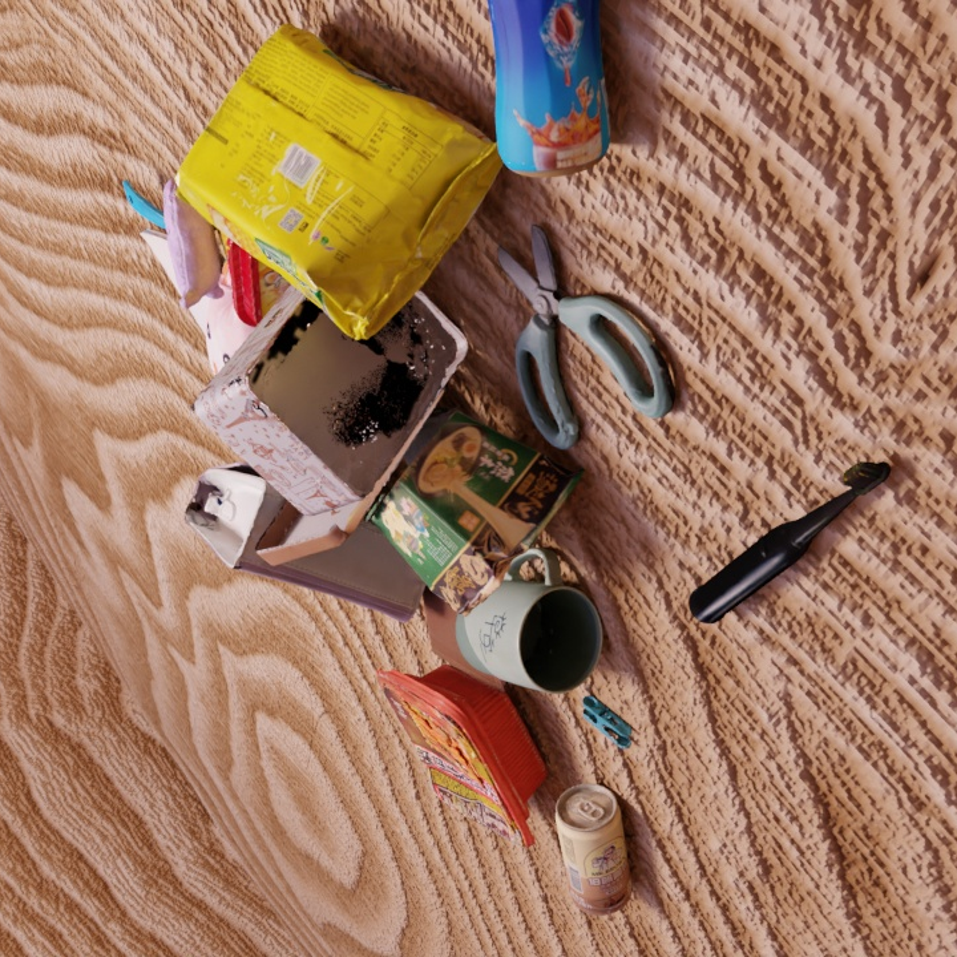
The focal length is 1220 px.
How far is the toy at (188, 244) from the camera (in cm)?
101.4
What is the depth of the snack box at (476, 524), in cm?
90.2
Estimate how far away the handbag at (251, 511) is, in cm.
113.1
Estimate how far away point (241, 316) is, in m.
1.082
